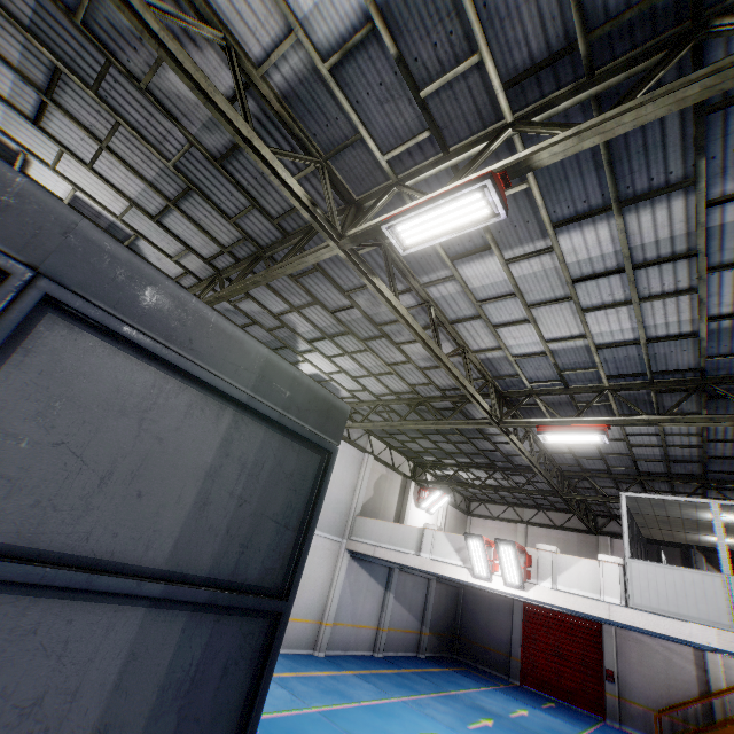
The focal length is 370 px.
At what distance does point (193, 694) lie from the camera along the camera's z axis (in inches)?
73.7

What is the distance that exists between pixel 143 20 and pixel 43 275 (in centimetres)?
438

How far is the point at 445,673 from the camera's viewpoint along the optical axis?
1708 centimetres

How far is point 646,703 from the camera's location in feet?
54.2

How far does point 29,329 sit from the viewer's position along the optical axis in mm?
1540

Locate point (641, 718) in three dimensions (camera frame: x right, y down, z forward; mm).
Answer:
(12256, 15684, 16375)

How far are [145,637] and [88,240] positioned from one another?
1879 millimetres

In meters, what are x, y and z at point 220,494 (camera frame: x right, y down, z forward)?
(-0.84, 0.73, 2.10)

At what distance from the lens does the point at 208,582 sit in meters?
1.99

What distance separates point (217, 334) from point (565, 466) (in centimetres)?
1722

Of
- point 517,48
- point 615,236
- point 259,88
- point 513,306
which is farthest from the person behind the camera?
point 513,306

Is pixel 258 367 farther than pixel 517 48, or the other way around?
pixel 517 48

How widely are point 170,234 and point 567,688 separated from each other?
25997 mm

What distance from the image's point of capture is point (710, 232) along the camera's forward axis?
568cm

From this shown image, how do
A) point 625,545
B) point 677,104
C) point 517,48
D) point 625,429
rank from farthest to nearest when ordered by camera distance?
point 625,429
point 625,545
point 517,48
point 677,104

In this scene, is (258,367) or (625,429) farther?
(625,429)

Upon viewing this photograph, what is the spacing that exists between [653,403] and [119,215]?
1452 centimetres

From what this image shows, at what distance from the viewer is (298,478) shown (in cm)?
254

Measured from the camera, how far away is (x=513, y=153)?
17.7ft

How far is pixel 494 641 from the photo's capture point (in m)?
21.0

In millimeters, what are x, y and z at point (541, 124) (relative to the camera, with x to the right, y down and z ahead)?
(2154, -2987, 4520)

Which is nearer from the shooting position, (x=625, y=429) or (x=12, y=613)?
(x=12, y=613)

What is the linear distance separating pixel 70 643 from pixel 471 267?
7.56 meters
